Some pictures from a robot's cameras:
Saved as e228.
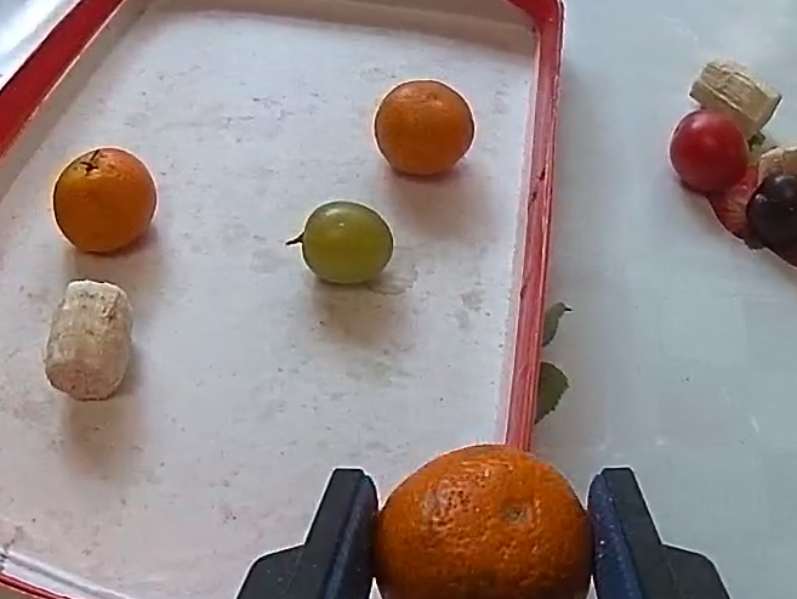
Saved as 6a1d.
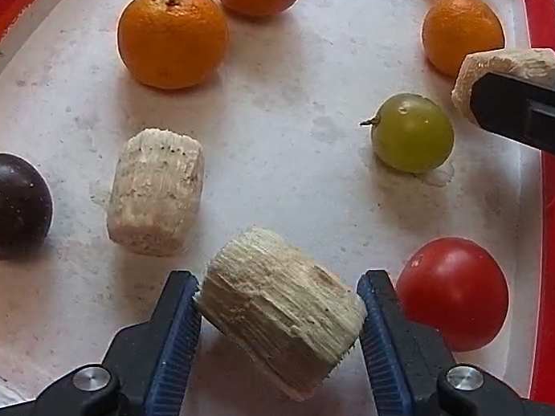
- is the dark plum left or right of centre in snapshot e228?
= right
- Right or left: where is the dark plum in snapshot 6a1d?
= left
